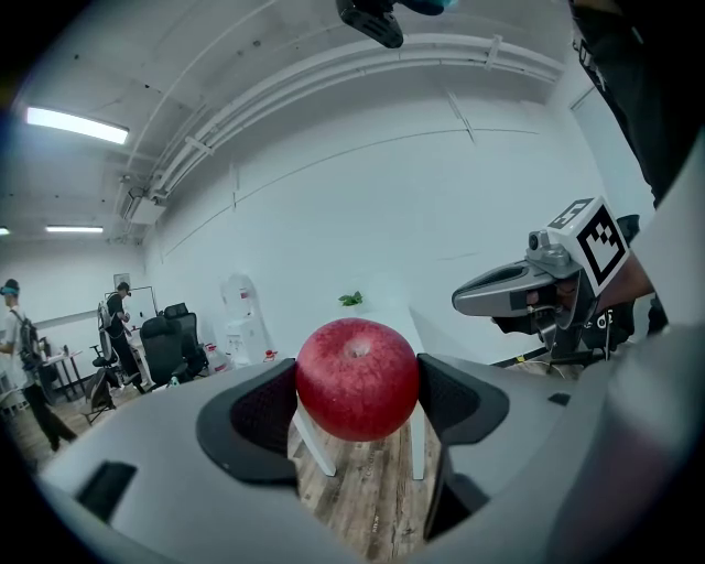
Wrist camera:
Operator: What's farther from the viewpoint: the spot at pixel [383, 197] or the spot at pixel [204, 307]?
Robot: the spot at pixel [204, 307]
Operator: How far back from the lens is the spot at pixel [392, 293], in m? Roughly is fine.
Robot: roughly 1.3 m
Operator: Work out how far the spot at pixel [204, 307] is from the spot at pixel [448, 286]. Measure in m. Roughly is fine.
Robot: roughly 3.0 m
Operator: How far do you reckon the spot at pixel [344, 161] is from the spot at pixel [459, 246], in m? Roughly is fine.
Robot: roughly 1.2 m
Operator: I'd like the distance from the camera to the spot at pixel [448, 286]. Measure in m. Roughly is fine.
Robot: roughly 1.2 m
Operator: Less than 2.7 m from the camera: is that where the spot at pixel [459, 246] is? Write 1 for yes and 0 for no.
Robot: 1
